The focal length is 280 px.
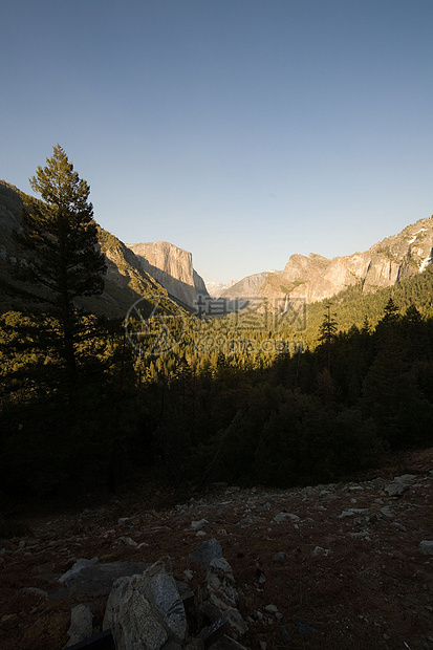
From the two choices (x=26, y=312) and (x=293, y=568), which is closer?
(x=293, y=568)

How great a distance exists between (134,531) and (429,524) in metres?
6.91

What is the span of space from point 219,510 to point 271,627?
5.98 metres

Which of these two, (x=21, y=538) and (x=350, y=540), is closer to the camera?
(x=350, y=540)

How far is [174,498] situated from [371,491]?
7.69 meters

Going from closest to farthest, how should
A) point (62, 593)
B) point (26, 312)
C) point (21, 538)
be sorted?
point (62, 593) → point (21, 538) → point (26, 312)

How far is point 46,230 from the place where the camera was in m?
12.6

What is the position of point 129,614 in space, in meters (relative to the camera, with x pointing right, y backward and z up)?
(-0.89, -2.91, -2.97)

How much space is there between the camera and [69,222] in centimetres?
1293

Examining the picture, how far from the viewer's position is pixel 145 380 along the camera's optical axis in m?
38.6

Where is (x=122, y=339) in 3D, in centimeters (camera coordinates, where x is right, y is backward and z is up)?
(-487, -1466, -73)

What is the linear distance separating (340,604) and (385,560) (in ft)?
5.03

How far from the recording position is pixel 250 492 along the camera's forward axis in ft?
38.7

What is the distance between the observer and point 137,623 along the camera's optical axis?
282 cm

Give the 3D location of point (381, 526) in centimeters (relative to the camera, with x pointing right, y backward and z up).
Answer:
(348, -601, -427)

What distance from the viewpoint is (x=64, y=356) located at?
12234mm

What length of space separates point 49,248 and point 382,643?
1492cm

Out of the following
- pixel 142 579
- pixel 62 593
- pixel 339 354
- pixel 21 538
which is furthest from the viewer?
pixel 339 354

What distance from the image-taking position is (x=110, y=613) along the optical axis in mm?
3182

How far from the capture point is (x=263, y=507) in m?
8.44

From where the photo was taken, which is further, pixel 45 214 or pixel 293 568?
pixel 45 214

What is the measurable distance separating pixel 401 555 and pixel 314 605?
216 centimetres

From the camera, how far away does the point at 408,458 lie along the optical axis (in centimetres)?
1205
